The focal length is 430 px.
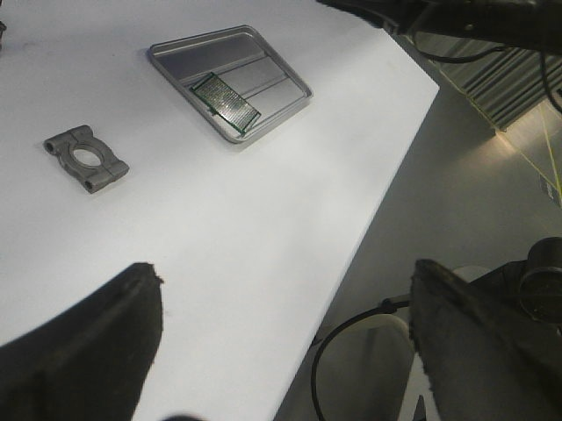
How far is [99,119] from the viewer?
0.383 meters

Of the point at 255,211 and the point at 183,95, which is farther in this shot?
the point at 183,95

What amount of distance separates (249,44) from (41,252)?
1.454ft

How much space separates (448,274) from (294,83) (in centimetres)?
57.3

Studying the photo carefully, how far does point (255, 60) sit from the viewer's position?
24.25 inches

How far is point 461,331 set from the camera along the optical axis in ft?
0.296

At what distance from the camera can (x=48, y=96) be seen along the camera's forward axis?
1.193ft

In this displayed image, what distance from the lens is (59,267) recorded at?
0.289 meters

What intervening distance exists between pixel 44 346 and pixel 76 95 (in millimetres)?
363

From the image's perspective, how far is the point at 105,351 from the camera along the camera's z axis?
0.260 feet

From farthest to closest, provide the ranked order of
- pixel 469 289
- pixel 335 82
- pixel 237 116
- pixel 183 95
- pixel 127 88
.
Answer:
pixel 335 82 > pixel 237 116 > pixel 183 95 > pixel 127 88 > pixel 469 289

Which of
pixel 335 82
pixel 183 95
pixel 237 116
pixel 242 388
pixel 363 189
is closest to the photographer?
pixel 242 388

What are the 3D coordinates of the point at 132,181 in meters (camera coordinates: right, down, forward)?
(-0.127, -0.008, 0.366)

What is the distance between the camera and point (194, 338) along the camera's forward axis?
1.042 feet

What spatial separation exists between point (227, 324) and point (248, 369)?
3.7 centimetres

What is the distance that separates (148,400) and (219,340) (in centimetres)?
6.8

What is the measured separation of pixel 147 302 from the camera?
9.8cm

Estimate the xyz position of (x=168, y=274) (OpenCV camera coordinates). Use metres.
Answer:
(-0.088, 0.065, 0.335)

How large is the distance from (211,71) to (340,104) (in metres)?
0.258

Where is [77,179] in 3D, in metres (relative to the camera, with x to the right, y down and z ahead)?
(-0.156, -0.009, 0.332)

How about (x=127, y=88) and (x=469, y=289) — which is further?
(x=127, y=88)

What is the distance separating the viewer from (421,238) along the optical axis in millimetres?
2152

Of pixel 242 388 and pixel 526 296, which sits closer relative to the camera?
pixel 242 388
